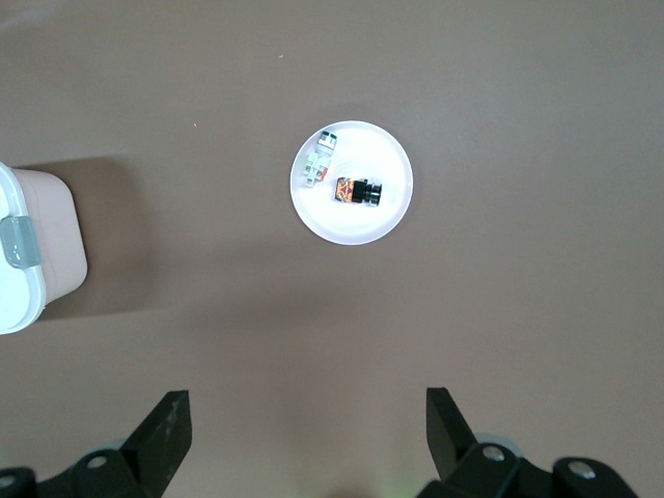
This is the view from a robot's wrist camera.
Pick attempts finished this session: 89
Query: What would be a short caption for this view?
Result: Two small items on a white plate
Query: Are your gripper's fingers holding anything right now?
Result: No, nothing.
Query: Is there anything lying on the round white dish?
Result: Yes, there is.
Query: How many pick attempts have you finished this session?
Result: I have finished 89 pick attempts this session.
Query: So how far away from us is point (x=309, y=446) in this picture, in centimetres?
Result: ~69.7 cm
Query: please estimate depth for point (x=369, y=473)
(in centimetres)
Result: ~70.0 cm
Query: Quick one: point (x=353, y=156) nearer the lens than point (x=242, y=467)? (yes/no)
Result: yes
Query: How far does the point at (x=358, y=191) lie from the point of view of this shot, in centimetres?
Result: ~59.3 cm
